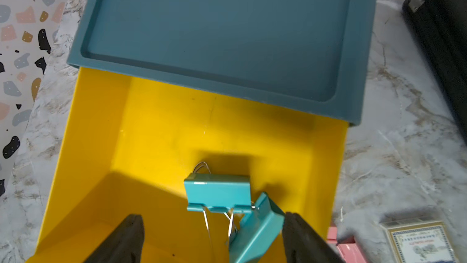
In top-left-origin pixel coordinates, is the y of the tilted teal clip at column 255, row 236 minus the y of the teal drawer chest at column 220, row 2 positive or negative?
A. negative B. positive
-> B. positive
A scanner reads this picture one horizontal line at a time, beginning with the top line. Which of the teal drawer chest at column 220, row 2 or the tilted teal clip at column 255, row 236 does it reach first?
A. the teal drawer chest B. the tilted teal clip
-> A. the teal drawer chest
